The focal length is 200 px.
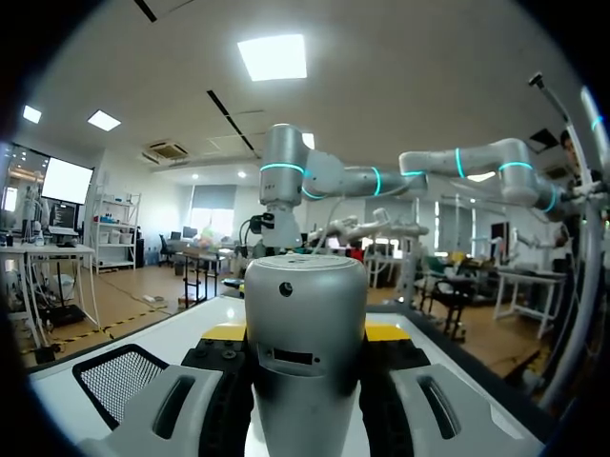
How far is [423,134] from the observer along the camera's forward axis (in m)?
2.358

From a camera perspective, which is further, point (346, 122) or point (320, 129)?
point (320, 129)

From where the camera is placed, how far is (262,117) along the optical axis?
7.992 feet

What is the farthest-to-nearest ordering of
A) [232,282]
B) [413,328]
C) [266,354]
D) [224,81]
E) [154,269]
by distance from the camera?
[154,269] → [232,282] → [224,81] → [413,328] → [266,354]

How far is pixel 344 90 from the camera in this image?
5.936ft

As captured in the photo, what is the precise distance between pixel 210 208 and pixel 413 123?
15.905 feet

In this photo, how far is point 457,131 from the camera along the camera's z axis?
6.556 feet

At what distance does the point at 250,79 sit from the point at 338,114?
122.6 cm

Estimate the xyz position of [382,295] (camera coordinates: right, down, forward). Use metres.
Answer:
(1.452, 1.200, 3.718)

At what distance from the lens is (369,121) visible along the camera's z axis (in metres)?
2.346

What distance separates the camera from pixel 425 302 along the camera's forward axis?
2.593 meters

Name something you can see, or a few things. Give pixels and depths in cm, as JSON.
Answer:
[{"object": "silver cylindrical probe", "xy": [306, 333], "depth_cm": 6.5}]

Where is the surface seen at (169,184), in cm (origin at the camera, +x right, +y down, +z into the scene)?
(-389.6, -142.4, 448.9)

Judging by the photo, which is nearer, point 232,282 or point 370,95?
point 370,95

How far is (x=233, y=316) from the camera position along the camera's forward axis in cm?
45.6

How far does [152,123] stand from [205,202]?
9.424 feet

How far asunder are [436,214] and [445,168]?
4682 millimetres

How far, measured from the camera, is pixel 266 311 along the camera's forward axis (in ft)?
0.228
